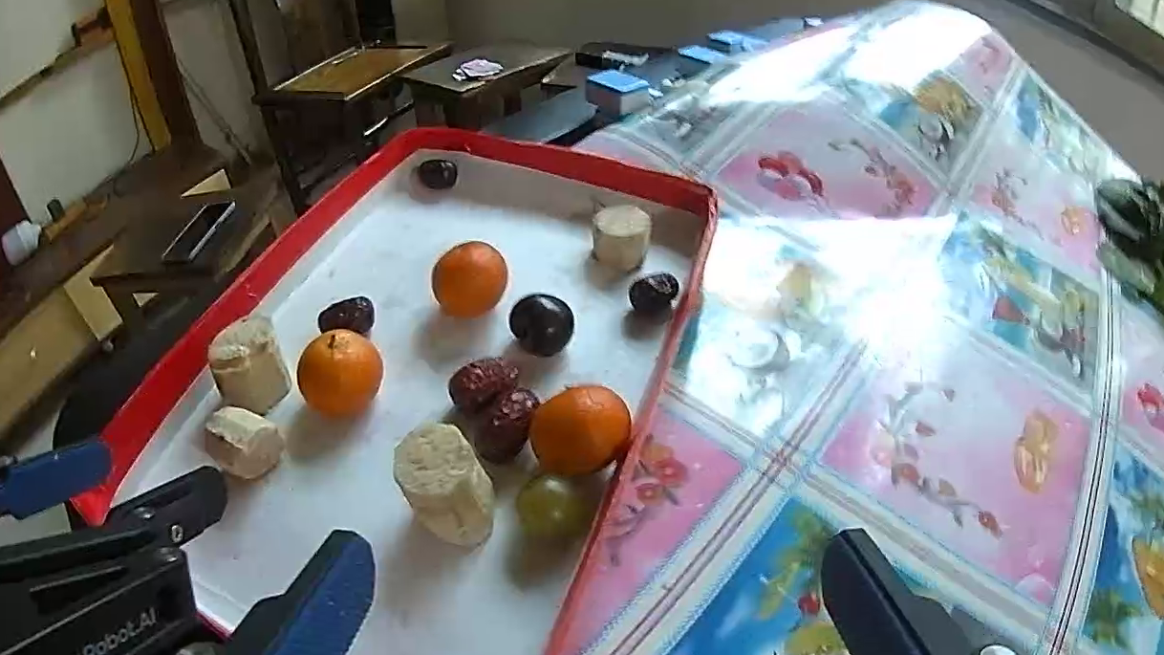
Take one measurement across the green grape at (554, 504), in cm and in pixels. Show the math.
True size ≈ 2.2 cm
Edge pixels: (554, 475), (554, 539)
Apparent size = 539 - 475 = 64 px
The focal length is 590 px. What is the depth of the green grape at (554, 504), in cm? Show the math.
Distance = focal length * true size / apparent size = 590 * 2.2 / 64 = 20.3 cm
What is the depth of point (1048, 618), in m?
0.174
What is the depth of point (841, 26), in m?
0.447
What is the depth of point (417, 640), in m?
0.175
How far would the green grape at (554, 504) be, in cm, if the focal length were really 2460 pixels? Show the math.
Distance = focal length * true size / apparent size = 2460 * 2.2 / 64 = 84.6 cm
